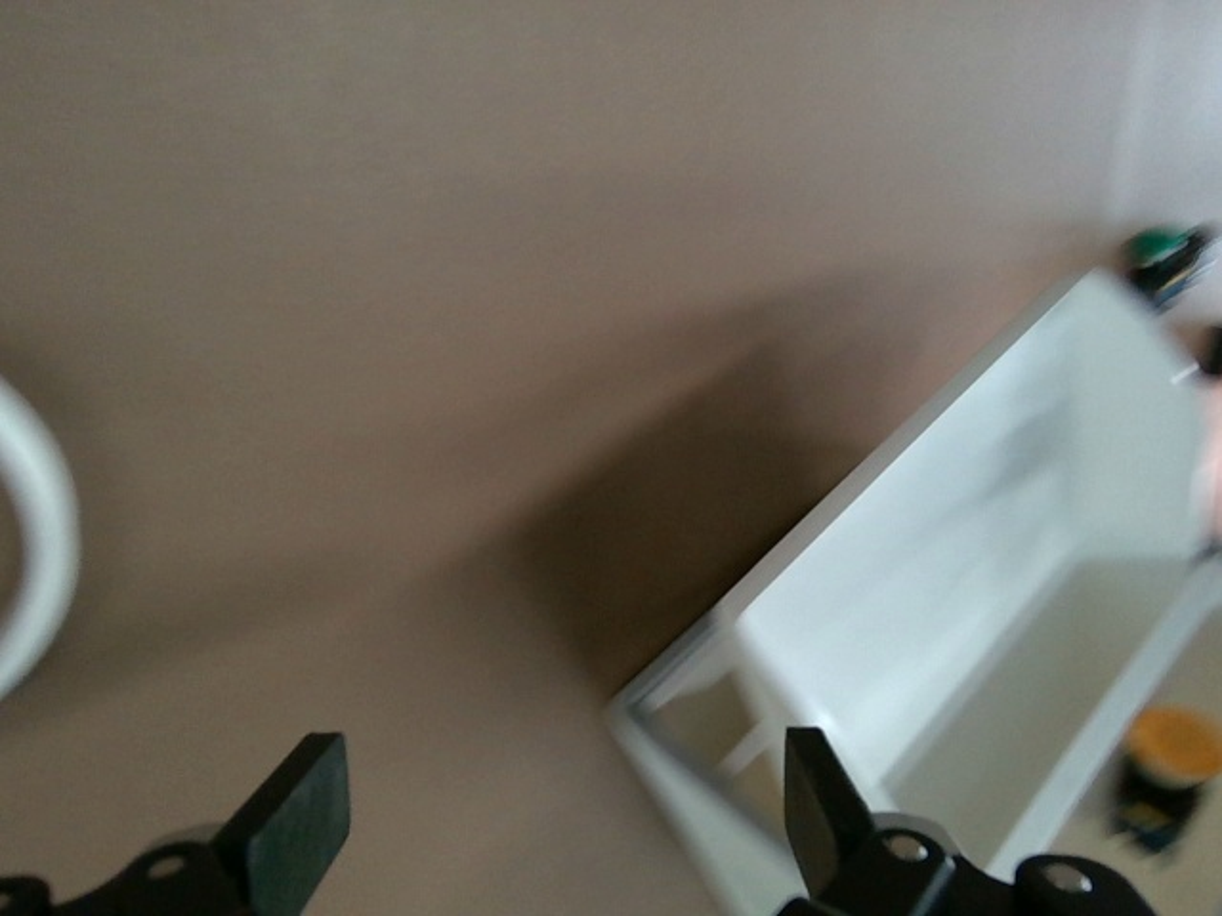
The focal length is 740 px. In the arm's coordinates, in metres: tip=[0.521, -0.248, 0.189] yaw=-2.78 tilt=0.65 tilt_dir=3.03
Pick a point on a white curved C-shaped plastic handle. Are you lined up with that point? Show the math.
White curved C-shaped plastic handle: at (35, 478)
Where the gripper would land if it went straight down: (330, 479)
Offset right in the picture ≈ -0.095 m
Offset up in the picture ≈ 0.031 m
Picture right, in the arm's axes = (cos(yaw), sin(yaw)) = (cos(-2.78), sin(-2.78)) = (-0.935, -0.354)
Picture up, in the arm's axes = (-sin(yaw), cos(yaw)) = (0.354, -0.935)
Move = offset right × picture right + offset up × picture up = -0.095 × (-0.935, -0.354) + 0.031 × (0.354, -0.935) = (0.100, 0.005) m
Target = tip + move = (0.521, -0.248) + (0.100, 0.005) = (0.621, -0.243) m
Length of the move = √(0.100² + 0.005²) = 0.100 m
Lined up (within 0.02 m)? 0.100 ≥ 0.02, so no
